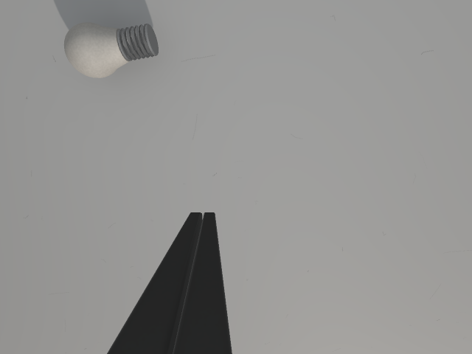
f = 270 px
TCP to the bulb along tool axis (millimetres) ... 45
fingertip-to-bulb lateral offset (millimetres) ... left 39
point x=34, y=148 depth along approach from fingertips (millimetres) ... 63
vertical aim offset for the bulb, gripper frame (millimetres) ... up 50
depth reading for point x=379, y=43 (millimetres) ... 115
